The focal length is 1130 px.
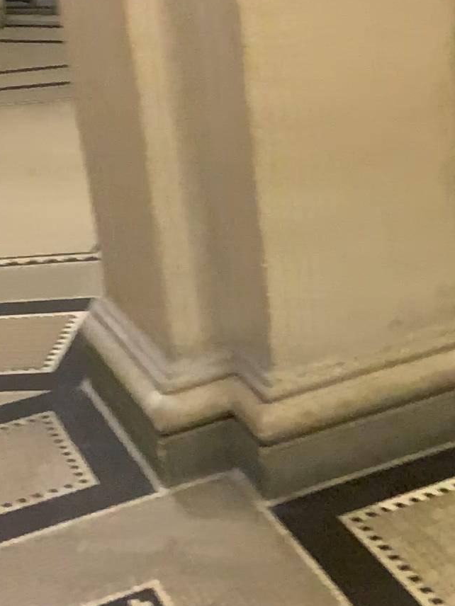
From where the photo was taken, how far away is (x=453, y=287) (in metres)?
2.83

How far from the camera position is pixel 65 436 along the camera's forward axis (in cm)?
307

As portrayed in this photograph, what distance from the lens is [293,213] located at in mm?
2564

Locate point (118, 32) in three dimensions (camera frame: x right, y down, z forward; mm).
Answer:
(-254, -629, 2612)

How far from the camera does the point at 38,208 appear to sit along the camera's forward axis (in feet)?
16.3

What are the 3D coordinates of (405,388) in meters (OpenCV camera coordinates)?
(0.43, 0.21, 2.76)

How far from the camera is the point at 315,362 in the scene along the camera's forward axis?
8.90 ft

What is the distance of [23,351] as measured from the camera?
143 inches

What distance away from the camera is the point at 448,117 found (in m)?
2.63

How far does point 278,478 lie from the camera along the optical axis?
270 centimetres

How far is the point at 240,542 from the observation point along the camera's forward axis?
254 centimetres
